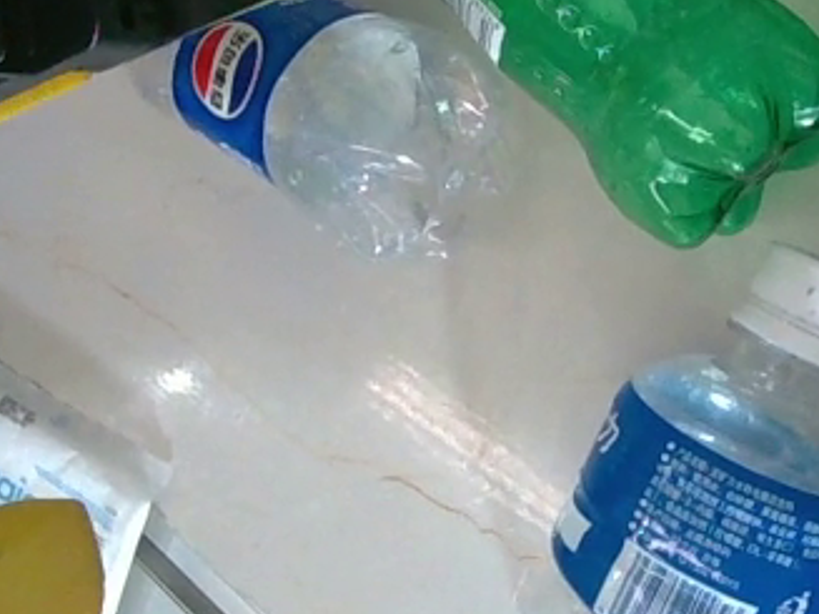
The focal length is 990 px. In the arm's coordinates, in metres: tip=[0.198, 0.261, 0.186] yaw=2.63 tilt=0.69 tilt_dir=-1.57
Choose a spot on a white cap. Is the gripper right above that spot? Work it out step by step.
White cap: pixel (817, 312)
Where the gripper would land: (760, 424)
Gap right in the picture ≈ 0.012 m
Gap up in the picture ≈ 0.024 m
Picture right, in the arm's axes = (cos(yaw), sin(yaw)) = (cos(2.63), sin(2.63)) = (-0.872, 0.490)
Picture up, in the arm's axes = (-sin(yaw), cos(yaw)) = (-0.490, -0.872)
Move = gap right × picture right + gap up × picture up = 0.012 × (-0.872, 0.490) + 0.024 × (-0.490, -0.872) = (-0.022, -0.015) m
Goal = tip + move = (0.198, 0.261) + (-0.022, -0.015) = (0.176, 0.246) m
Distance to move = √((-0.022)² + (-0.015)²) = 0.027 m
Lined up (within 0.02 m)? 0.027 ≥ 0.02, so no
